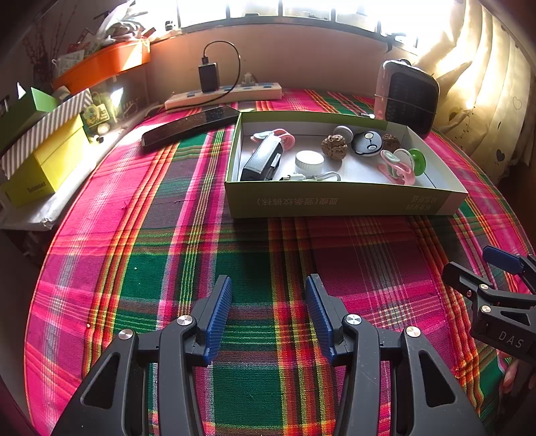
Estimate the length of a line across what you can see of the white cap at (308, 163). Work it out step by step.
Real size: about 2.5 cm
Endpoints: (295, 163), (323, 163)
Apparent size = 323 - 295 = 28 px
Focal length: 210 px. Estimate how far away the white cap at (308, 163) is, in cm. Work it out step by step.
Depth = focal length * real size / apparent size = 210 * 2.5 / 28 = 18.8 cm
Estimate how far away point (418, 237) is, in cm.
14.7
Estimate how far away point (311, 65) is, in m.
0.419
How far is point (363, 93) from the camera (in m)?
0.463
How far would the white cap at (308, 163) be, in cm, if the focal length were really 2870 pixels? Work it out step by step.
Depth = focal length * real size / apparent size = 2870 * 2.5 / 28 = 256.2 cm
